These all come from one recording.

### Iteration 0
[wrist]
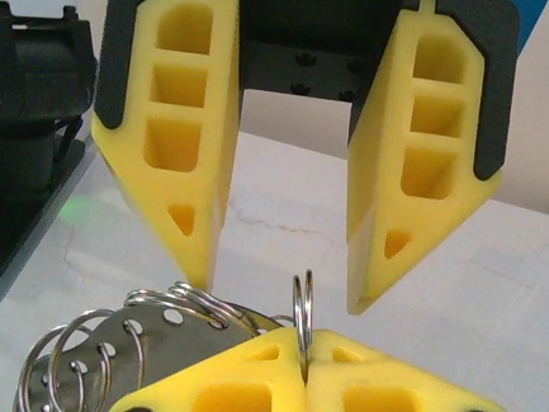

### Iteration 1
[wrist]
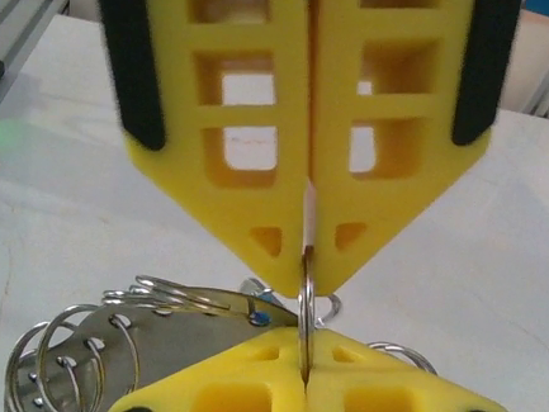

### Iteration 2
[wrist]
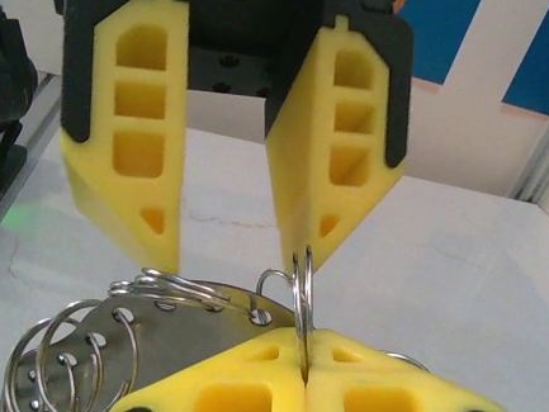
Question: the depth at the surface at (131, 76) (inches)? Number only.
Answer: 4.2

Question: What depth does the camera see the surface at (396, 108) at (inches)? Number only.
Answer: 4.9

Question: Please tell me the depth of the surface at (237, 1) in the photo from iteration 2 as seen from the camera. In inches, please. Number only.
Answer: 5.4

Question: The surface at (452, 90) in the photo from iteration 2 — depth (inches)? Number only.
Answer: 28.8

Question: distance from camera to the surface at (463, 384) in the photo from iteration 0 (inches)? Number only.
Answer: 15.1

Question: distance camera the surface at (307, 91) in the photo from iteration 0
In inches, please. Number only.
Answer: 6.1

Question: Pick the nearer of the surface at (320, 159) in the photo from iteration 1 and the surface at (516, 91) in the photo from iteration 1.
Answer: surface at (320, 159) in the photo from iteration 1

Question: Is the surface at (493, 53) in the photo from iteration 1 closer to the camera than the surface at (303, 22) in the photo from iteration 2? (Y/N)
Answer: Y

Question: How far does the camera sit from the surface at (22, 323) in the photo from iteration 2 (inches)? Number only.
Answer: 12.8

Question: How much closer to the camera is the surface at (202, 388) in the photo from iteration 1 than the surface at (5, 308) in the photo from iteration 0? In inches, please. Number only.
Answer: 9.8

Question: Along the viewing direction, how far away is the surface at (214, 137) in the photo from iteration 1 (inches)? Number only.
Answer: 2.8

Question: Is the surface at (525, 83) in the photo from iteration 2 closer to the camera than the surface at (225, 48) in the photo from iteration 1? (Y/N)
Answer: N

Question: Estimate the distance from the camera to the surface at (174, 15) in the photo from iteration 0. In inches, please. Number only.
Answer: 4.0

